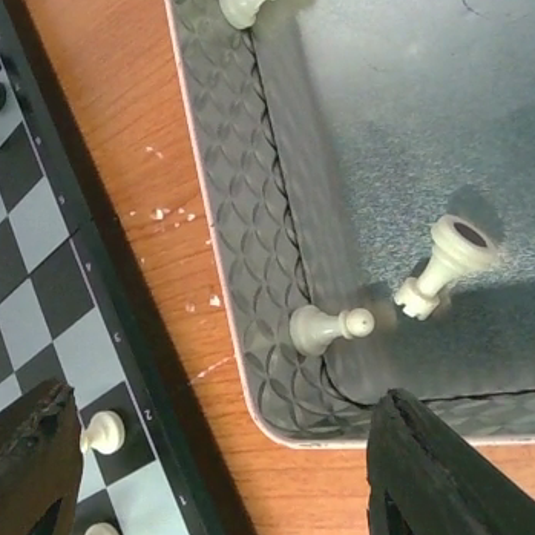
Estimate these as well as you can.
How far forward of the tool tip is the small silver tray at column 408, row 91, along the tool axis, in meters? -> 0.107 meters
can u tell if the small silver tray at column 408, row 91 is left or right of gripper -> Right
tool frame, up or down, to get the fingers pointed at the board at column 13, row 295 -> Down
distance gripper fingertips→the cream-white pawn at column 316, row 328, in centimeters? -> 8.8 centimeters
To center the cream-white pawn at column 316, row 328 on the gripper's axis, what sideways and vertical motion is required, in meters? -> Right 0.026 meters; down 0.042 meters
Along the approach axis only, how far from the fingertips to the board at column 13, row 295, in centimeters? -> 15.3 centimeters
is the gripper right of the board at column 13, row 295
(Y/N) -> Y
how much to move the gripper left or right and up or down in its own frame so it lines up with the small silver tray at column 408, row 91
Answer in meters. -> Right 0.053 meters; up 0.020 meters
